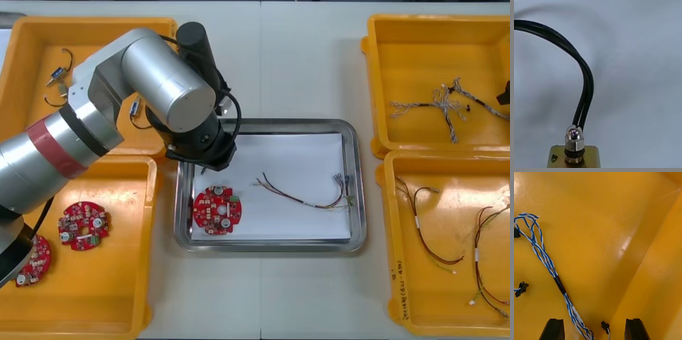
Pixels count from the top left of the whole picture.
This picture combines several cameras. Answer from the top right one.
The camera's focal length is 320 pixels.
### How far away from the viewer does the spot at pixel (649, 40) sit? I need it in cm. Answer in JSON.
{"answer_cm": 11.1}

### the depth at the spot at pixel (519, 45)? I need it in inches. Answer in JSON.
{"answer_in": 4.0}

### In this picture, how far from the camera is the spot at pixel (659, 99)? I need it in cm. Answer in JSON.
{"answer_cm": 12.4}

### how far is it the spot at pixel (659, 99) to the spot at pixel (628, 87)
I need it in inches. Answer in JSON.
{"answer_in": 0.5}

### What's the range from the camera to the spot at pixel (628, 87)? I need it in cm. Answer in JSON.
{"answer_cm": 11.8}

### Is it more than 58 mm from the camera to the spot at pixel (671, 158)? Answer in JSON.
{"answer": true}

